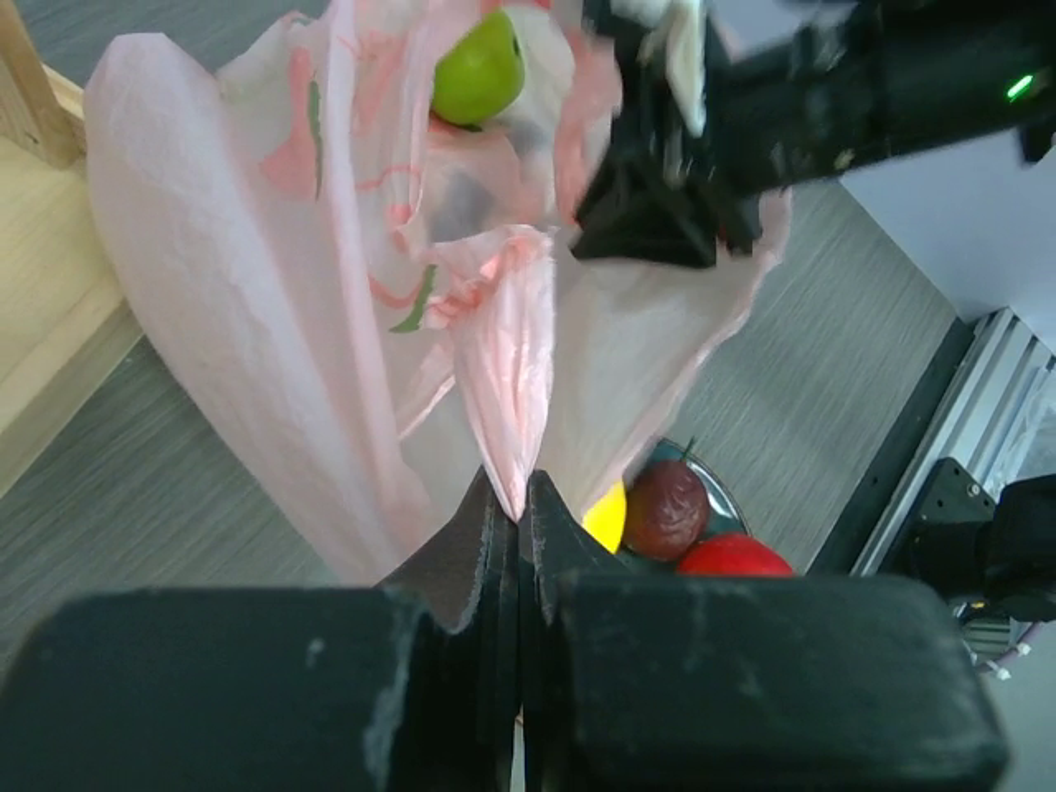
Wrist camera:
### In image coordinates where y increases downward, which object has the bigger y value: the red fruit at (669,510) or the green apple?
the red fruit

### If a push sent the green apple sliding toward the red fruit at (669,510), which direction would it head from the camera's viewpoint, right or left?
right

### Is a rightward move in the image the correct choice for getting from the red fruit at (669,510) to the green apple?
no

